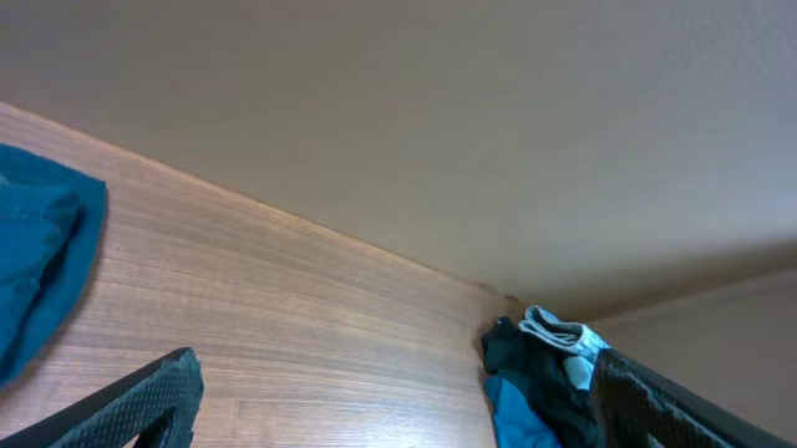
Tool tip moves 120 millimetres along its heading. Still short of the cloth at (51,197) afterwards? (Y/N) Y
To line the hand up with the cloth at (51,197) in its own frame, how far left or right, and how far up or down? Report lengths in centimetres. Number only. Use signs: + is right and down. [-30.8, 6.2]
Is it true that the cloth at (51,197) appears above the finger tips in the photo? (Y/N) Y
